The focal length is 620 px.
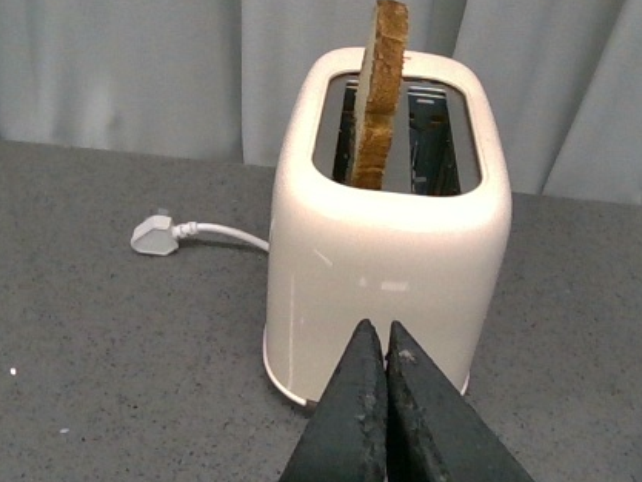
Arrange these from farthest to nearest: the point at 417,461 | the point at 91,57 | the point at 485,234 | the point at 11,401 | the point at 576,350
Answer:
the point at 91,57 → the point at 576,350 → the point at 11,401 → the point at 485,234 → the point at 417,461

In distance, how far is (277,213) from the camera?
1.078 feet

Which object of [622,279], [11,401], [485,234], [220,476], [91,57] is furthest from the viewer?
[91,57]

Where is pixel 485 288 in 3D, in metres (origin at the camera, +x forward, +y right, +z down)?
(0.334, 0.089, 0.026)

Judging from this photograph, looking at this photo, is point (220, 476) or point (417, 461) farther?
point (220, 476)

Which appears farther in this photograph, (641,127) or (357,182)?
(641,127)

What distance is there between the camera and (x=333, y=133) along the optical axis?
361mm

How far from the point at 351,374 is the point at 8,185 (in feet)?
1.96

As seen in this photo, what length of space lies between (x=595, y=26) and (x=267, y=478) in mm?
450

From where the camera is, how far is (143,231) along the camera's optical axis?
508 millimetres

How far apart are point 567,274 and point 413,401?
493 mm

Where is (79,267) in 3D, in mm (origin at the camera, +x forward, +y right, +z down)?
(501, -198, 21)

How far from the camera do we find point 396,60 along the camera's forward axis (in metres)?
0.29

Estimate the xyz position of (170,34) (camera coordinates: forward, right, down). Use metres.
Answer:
(0.573, -0.142, -0.194)

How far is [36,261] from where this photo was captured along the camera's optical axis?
1.661ft

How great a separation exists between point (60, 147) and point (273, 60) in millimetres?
256

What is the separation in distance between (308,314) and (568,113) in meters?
0.37

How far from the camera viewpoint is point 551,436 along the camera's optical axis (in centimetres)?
39.9

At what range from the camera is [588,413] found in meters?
0.41

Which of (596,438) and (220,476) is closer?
(220,476)

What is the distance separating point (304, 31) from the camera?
21.85 inches

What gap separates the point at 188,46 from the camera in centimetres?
58.1

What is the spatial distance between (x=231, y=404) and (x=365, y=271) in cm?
15.1
